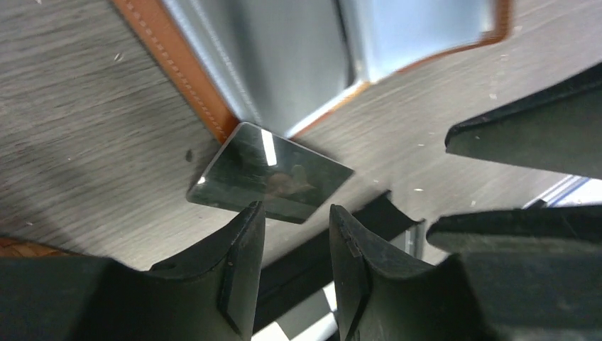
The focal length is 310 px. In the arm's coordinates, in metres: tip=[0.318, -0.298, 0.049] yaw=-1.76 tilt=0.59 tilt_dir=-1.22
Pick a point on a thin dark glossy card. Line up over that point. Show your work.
Thin dark glossy card: at (264, 170)
Going straight down, the gripper lands at: (270, 181)
Error right in the image ≈ -0.003 m
Error up in the image ≈ 0.010 m
Image right, in the arm's axes = (cos(yaw), sin(yaw)) = (cos(-1.76), sin(-1.76)) = (-0.188, -0.982)
Image up, in the arm's axes = (-sin(yaw), cos(yaw)) = (0.982, -0.188)
Move = error right · image right + error up · image up = -0.003 · (-0.188, -0.982) + 0.010 · (0.982, -0.188) = (0.010, 0.001) m
Goal = tip + move = (0.318, -0.298) + (0.010, 0.001) = (0.328, -0.297) m
Length of the move = √(0.010² + 0.001²) = 0.010 m
Lined up before moving (within 0.02 m)? 0.010 < 0.02, so yes
